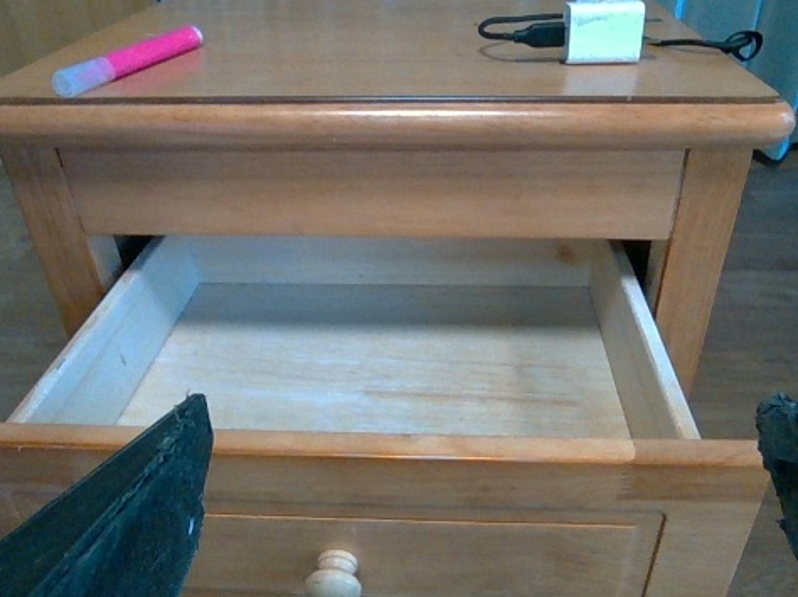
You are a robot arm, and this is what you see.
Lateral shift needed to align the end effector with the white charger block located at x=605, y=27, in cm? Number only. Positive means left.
-10.5
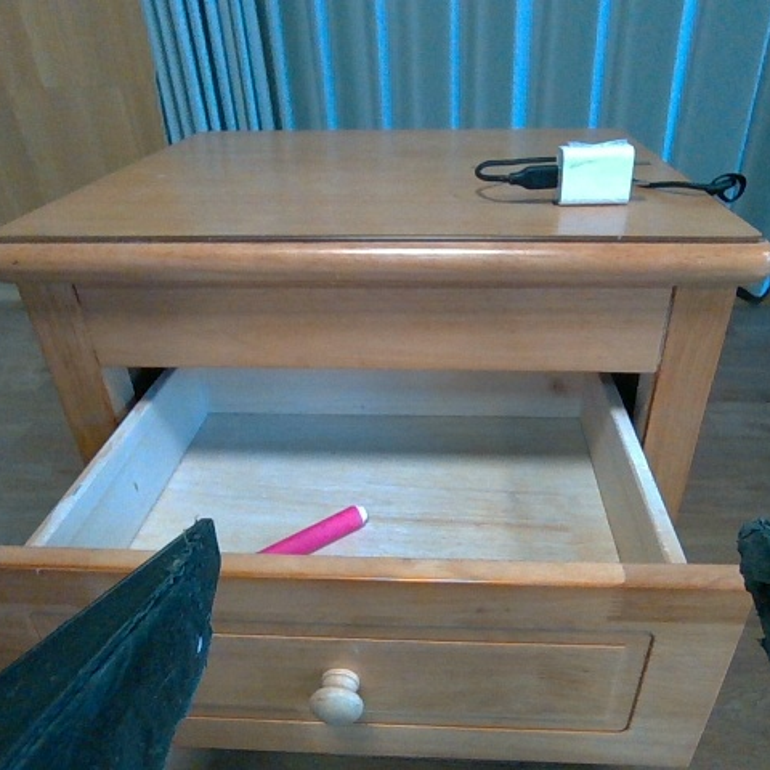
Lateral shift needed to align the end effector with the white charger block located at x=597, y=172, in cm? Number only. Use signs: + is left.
-10.8
